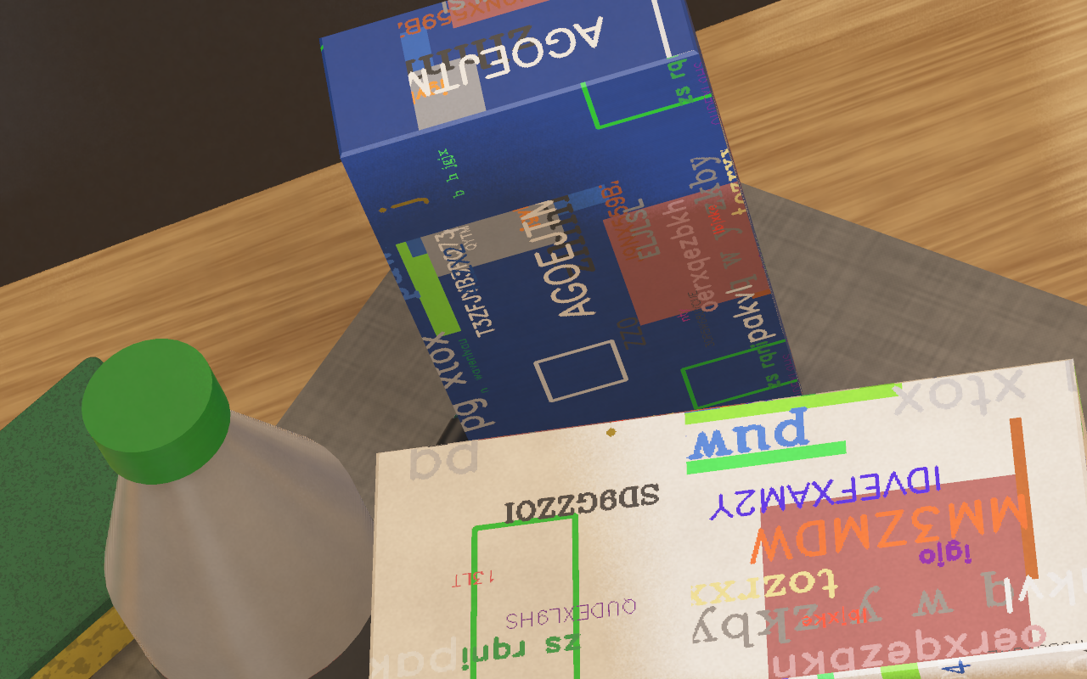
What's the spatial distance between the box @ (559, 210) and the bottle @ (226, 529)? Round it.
12 cm.
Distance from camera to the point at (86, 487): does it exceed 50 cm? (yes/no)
Yes.
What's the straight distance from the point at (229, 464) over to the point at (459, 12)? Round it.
13 cm.
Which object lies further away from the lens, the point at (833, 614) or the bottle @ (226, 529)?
The bottle @ (226, 529).
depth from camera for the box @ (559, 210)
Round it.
79 cm.
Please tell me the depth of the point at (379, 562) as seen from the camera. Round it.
62 cm.
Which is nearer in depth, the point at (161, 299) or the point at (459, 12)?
The point at (459, 12).
